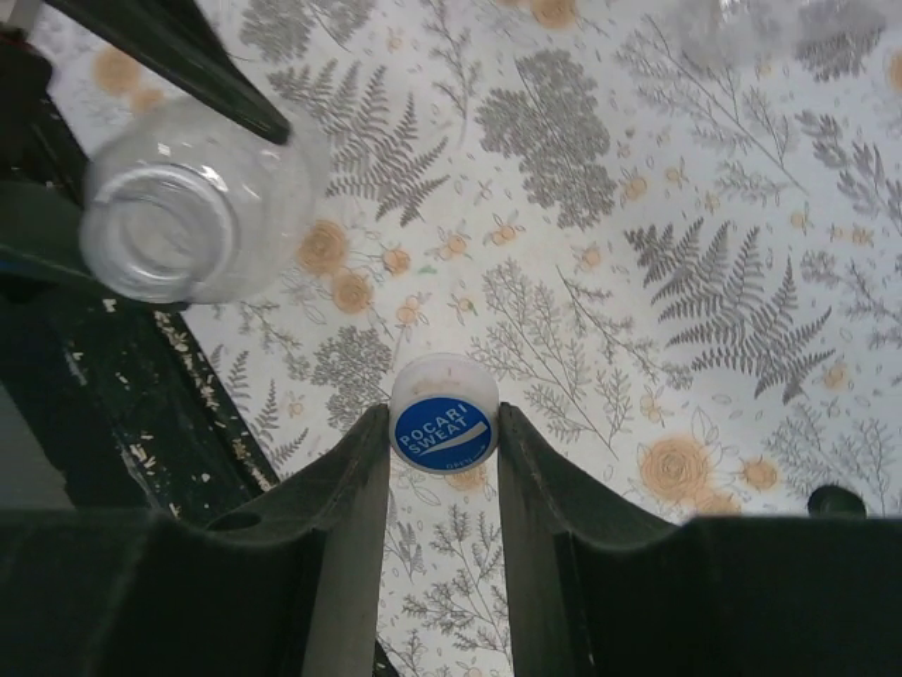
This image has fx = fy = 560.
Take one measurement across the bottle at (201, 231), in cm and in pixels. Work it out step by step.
Actual size ≈ 5.3 cm
Endpoints: (194, 302), (214, 111)
Size in the image = sqrt((214 - 194)^2 + (302 - 111)^2) = 192 px
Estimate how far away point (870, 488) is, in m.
0.359
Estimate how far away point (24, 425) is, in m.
0.412
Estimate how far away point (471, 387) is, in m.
0.135
